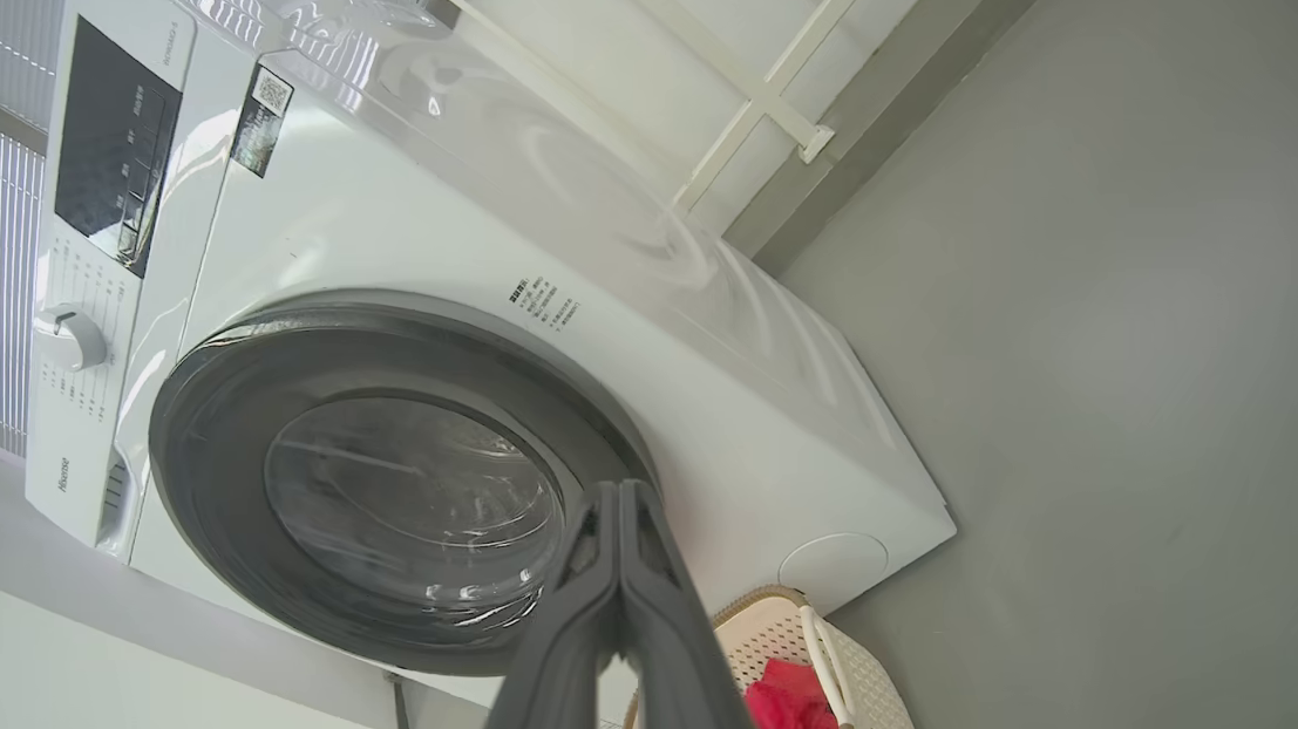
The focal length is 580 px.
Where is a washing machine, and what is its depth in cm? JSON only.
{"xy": [394, 326], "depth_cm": 40.1}
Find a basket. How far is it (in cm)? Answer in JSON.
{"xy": [769, 625], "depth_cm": 58.5}
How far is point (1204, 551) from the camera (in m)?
0.376
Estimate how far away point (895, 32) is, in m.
1.086
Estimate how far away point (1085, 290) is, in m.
0.560
